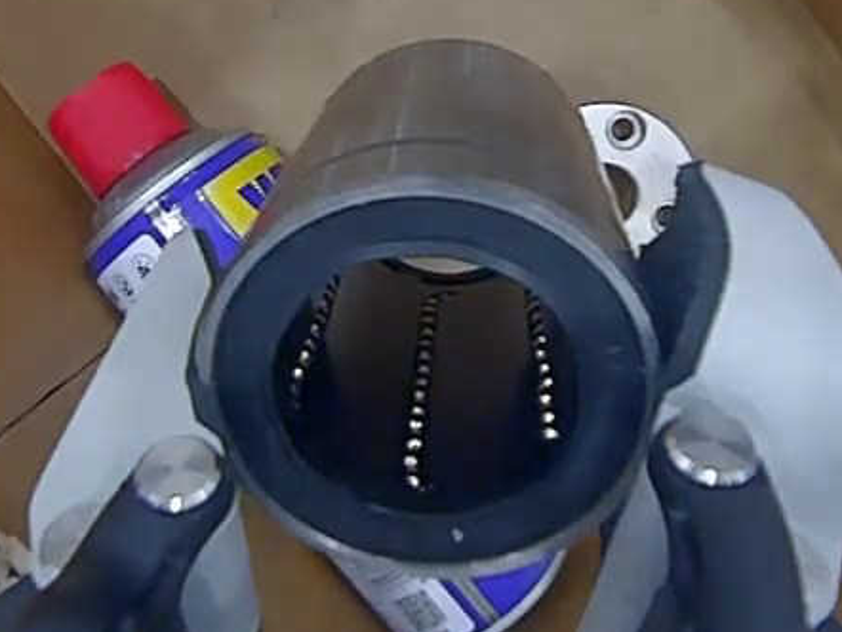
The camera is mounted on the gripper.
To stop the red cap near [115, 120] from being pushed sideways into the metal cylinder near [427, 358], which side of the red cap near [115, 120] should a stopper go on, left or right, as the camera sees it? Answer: right
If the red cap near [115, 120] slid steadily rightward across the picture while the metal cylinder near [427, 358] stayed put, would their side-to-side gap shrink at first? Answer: yes
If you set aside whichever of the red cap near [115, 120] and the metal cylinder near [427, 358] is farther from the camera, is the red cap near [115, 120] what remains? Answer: no
